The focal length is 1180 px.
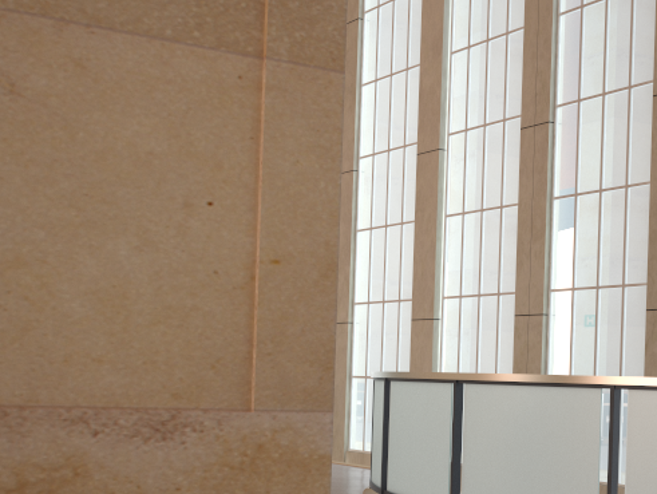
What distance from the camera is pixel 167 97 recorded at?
6.78 metres

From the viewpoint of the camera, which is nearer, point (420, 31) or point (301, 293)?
point (301, 293)

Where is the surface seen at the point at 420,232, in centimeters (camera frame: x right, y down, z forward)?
(194, -30, 2497)

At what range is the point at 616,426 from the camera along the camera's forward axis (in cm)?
1134

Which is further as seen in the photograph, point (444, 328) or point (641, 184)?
point (444, 328)

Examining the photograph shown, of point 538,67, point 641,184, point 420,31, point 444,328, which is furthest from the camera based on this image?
point 420,31

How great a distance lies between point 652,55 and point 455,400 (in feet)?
29.9

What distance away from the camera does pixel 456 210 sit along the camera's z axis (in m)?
24.2

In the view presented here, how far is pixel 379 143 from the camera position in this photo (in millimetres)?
26941

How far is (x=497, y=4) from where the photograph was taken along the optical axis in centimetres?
2372

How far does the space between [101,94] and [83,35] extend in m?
0.32

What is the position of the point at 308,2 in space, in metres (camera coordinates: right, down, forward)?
(-0.12, -1.45, 7.27)

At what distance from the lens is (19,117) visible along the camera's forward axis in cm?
633

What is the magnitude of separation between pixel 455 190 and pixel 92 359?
18.4m

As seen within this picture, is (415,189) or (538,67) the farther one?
(415,189)

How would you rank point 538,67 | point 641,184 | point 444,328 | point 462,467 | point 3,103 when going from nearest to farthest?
1. point 3,103
2. point 462,467
3. point 641,184
4. point 538,67
5. point 444,328

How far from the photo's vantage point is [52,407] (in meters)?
6.29

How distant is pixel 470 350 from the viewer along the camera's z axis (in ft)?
76.7

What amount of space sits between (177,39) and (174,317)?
5.15 feet

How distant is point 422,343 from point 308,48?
1772 centimetres

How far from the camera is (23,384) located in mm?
6215

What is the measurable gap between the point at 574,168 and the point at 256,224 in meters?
15.2

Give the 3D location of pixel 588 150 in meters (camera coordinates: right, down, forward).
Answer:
(4.57, -1.68, 21.05)
